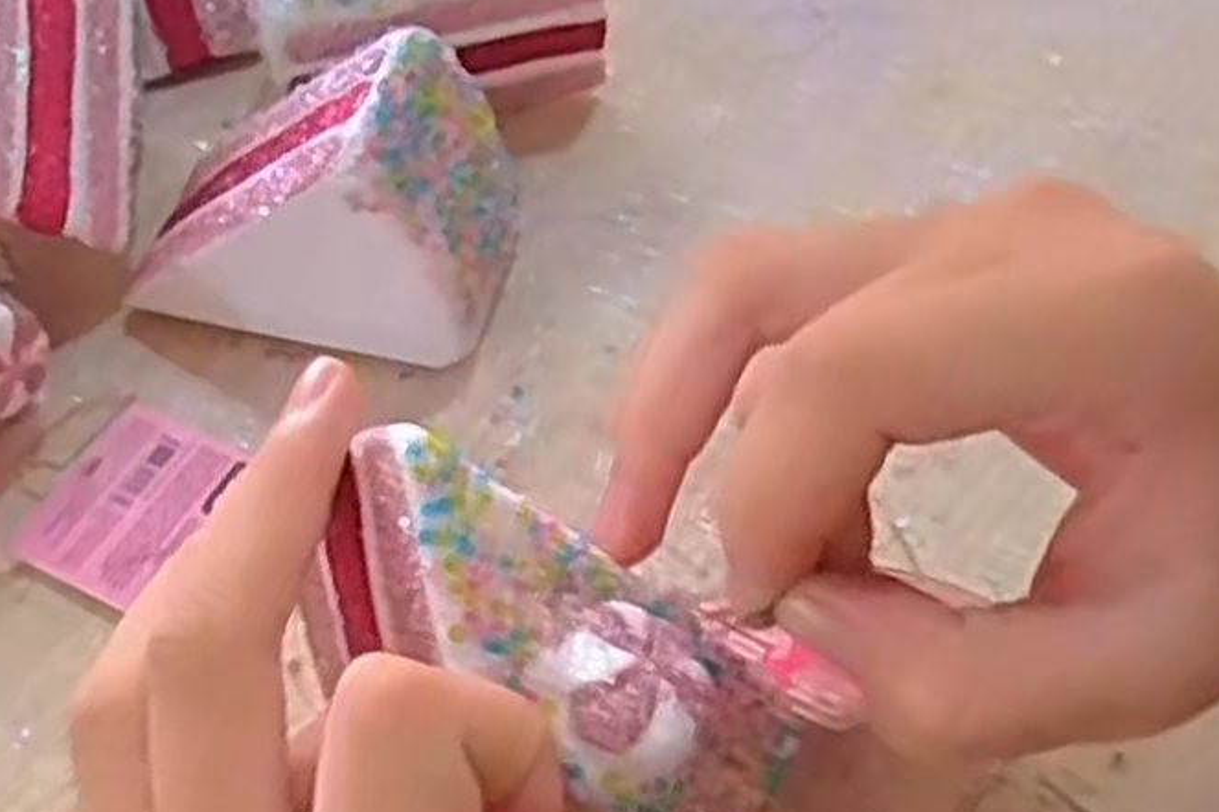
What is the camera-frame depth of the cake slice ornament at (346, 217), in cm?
32.3
